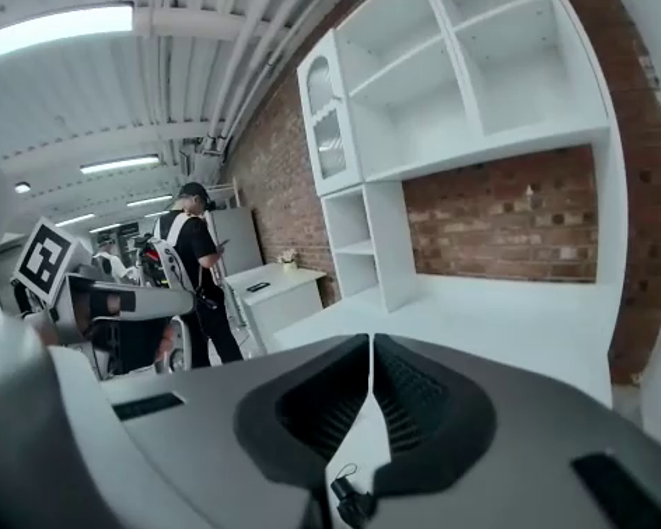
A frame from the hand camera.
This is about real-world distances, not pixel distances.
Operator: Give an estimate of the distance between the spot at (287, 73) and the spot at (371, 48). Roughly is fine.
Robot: approx. 116 cm
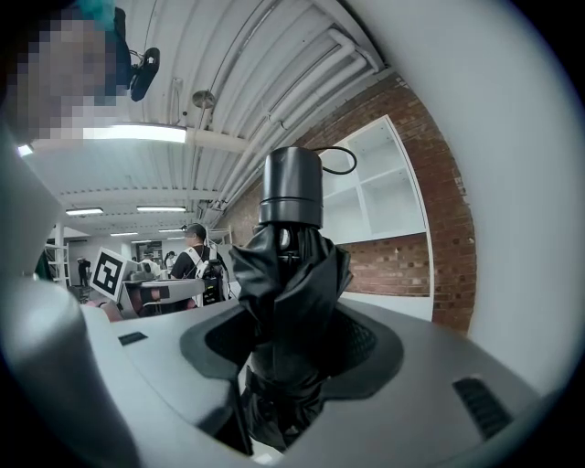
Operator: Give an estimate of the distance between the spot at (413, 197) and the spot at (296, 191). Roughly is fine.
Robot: approx. 95 cm
